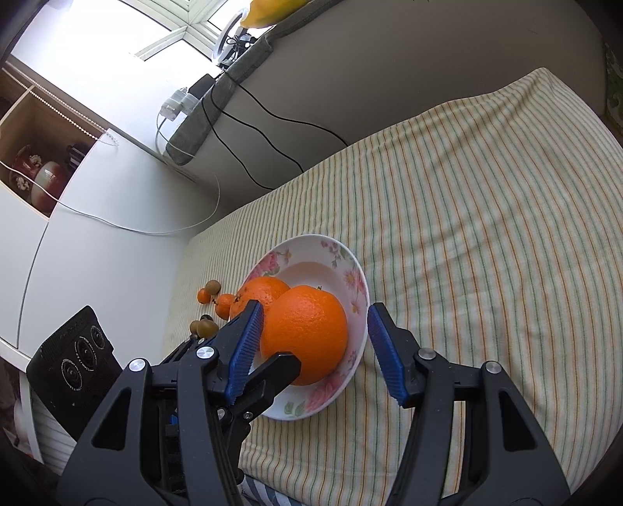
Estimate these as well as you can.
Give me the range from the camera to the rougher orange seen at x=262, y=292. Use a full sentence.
The z-distance from the camera to the rougher orange seen at x=262, y=292 is 0.204 meters.
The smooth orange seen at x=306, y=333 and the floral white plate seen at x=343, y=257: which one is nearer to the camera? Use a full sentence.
Measured from the camera, the closer of the smooth orange seen at x=306, y=333 and the floral white plate seen at x=343, y=257 is the smooth orange.
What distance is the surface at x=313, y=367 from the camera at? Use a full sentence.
The surface at x=313, y=367 lies at roughly 0.144 meters from the camera.
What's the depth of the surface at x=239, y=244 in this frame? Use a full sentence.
The distance between the lens and the surface at x=239, y=244 is 0.388 meters.
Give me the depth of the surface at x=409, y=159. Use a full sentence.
The surface at x=409, y=159 lies at roughly 0.230 meters from the camera.
